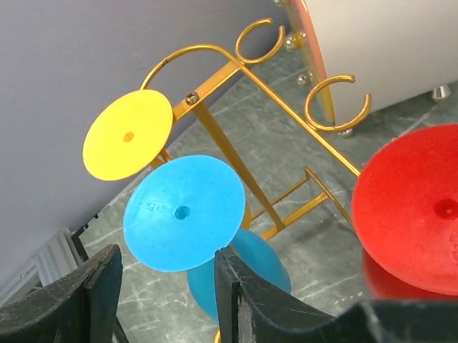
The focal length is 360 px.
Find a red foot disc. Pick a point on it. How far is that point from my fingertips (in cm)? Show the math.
Where the fingertips would meet: pixel (174, 249), depth: about 14.9 cm
Red foot disc: pixel (409, 199), depth: about 16.0 cm
Forward = object depth - fingertip depth = 16.0 - 14.9 = 1.1 cm
Right of the fingertips: about 10.5 cm
Down from the fingertips: about -2.1 cm
Total distance = sqrt(forward^2 + right^2 + down^2) = sqrt(1.1^2 + 10.5^2 + (-2.1)^2) = 10.8 cm
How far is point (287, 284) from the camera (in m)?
0.306
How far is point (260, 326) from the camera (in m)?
0.070
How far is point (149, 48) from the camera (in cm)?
56.9
